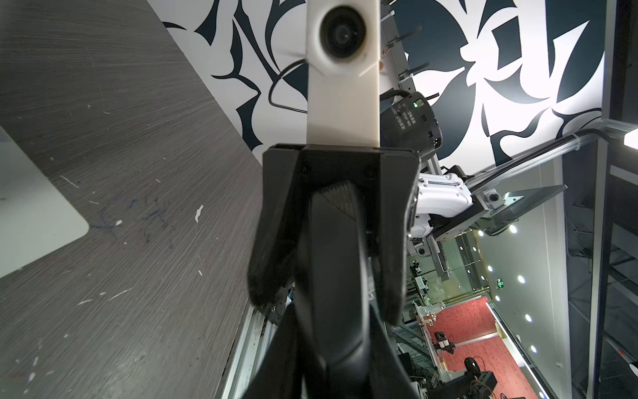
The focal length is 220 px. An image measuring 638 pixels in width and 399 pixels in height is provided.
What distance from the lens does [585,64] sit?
58.1 cm

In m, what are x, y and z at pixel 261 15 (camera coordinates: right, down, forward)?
(-0.159, -0.409, 0.551)

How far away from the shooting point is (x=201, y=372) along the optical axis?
26.6 cm

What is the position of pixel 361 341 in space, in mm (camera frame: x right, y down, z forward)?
(10, 39, 62)

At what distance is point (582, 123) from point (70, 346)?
1113mm

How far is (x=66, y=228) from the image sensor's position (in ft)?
0.668

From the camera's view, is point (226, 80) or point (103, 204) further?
point (226, 80)

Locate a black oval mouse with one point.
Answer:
(331,255)

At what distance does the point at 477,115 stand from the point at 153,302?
81.8 centimetres

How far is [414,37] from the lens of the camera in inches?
22.22

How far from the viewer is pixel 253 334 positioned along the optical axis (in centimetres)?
35.9

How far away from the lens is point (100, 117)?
11.05 inches

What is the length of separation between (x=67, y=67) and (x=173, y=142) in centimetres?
13.5

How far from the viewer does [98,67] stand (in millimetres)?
306

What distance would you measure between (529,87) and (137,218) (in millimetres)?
912

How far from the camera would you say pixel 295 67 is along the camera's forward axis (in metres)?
0.598

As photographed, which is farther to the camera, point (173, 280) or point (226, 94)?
point (226, 94)
